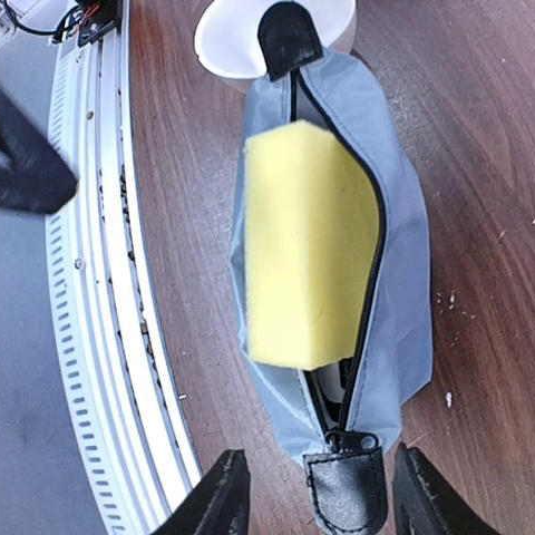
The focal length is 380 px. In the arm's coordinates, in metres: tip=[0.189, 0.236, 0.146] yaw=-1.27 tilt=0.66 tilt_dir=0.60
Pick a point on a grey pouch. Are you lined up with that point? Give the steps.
Grey pouch: at (339, 439)
Where the gripper would land if lowered vertically: (344, 435)
Error right in the picture ≈ -0.003 m
Error up in the picture ≈ -0.002 m
Picture right, in the arm's axes = (cos(yaw), sin(yaw)) = (cos(-1.27), sin(-1.27)) = (0.296, -0.955)
Picture up, in the arm's axes = (-sin(yaw), cos(yaw)) = (0.955, 0.296)
Move = error right · picture right + error up · picture up = -0.003 · (0.296, -0.955) + (-0.002) · (0.955, 0.296) = (-0.003, 0.002) m
Target = tip + move = (0.189, 0.236) + (-0.003, 0.002) = (0.186, 0.238) m
Distance to move = √((-0.003)² + 0.002²) = 0.004 m
Lined up (within 0.02 m)? 0.004 < 0.02, so yes
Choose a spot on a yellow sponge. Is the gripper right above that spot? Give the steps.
Yellow sponge: at (312, 206)
Where the gripper would land if lowered vertically: (344, 435)
Error right in the picture ≈ -0.006 m
Error up in the picture ≈ 0.079 m
Picture right, in the arm's axes = (cos(yaw), sin(yaw)) = (cos(-1.27), sin(-1.27)) = (0.296, -0.955)
Picture up, in the arm's axes = (-sin(yaw), cos(yaw)) = (0.955, 0.296)
Move = error right · picture right + error up · picture up = -0.006 · (0.296, -0.955) + 0.079 · (0.955, 0.296) = (0.074, 0.029) m
Target = tip + move = (0.189, 0.236) + (0.074, 0.029) = (0.263, 0.265) m
Distance to move = √(0.074² + 0.029²) = 0.079 m
Lined up (within 0.02 m)? 0.079 ≥ 0.02, so no
